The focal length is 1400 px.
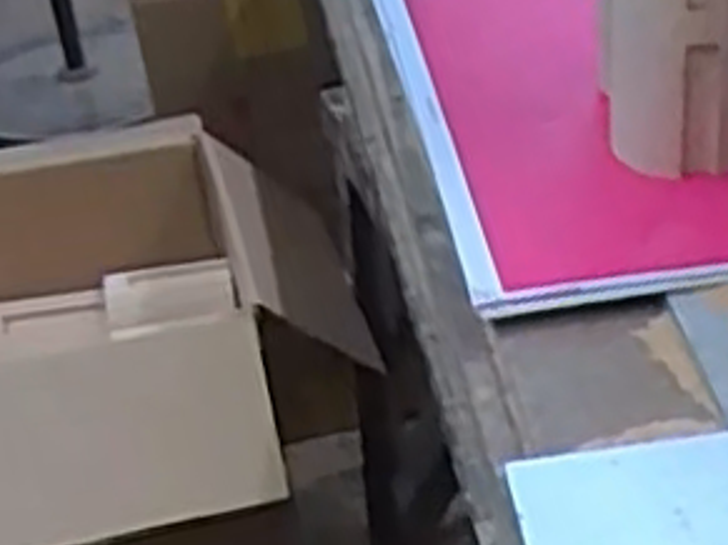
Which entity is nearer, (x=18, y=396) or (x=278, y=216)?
(x=18, y=396)

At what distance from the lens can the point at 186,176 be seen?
1165 mm

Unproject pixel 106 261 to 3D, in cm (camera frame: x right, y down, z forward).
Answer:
(-20.9, -1.0, 116.1)

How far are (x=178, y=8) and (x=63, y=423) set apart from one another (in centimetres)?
62.0

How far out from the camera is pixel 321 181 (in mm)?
1459

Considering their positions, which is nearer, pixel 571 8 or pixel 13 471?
pixel 13 471

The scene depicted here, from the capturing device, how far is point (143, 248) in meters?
1.166

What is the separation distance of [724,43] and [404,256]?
0.218 metres

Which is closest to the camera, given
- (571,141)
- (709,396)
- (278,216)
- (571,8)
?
(709,396)

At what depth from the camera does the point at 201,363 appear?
2.956 ft

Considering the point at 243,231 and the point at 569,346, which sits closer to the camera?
the point at 569,346

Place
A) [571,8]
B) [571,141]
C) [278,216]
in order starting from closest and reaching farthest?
[571,141] → [571,8] → [278,216]

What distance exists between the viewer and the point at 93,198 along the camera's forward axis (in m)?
1.162

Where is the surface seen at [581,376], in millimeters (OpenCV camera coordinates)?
(102, 49, 652)

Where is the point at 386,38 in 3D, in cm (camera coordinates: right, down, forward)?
(1.5, -16.1, 96.0)

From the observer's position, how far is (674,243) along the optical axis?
28.01 inches

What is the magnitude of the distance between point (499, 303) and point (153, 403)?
30.0 centimetres

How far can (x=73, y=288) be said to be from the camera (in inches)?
45.62

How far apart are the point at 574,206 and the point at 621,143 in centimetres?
5.2

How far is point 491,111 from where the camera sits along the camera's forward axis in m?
0.886

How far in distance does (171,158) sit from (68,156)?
0.096 m

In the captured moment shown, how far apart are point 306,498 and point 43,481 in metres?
0.735

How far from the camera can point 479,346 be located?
67.2 cm
